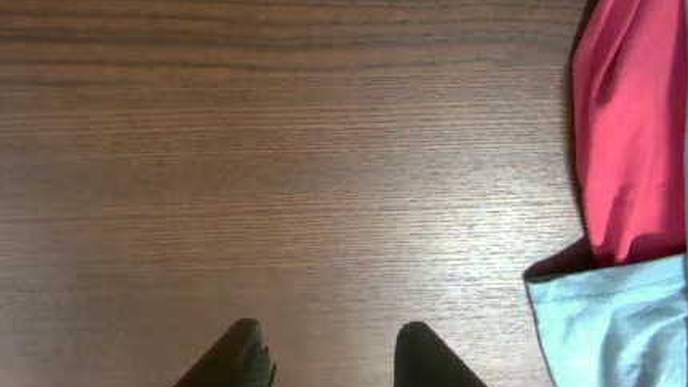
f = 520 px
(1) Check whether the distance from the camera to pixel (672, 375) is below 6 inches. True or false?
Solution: False
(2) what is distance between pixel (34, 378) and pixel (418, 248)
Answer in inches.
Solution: It comes to 8.9 inches.
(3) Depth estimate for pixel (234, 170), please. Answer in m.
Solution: Around 0.248 meters.
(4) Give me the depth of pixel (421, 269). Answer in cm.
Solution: 28.6 centimeters.
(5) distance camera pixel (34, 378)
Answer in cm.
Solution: The depth is 29.2 centimeters.
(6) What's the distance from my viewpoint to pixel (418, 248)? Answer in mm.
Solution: Close to 279 millimeters.
